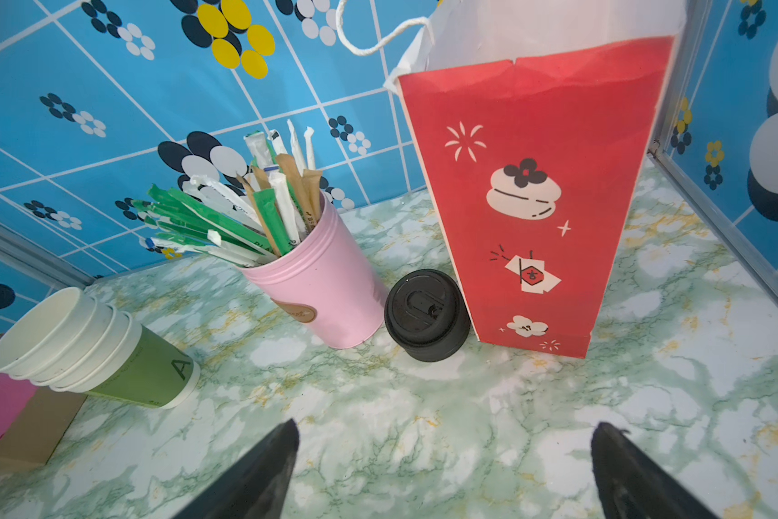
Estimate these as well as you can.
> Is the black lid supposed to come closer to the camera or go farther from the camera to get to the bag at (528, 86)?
closer
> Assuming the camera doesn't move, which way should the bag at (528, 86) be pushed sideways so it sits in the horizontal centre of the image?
left
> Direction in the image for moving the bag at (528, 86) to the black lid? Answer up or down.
down
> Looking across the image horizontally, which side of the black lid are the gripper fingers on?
right
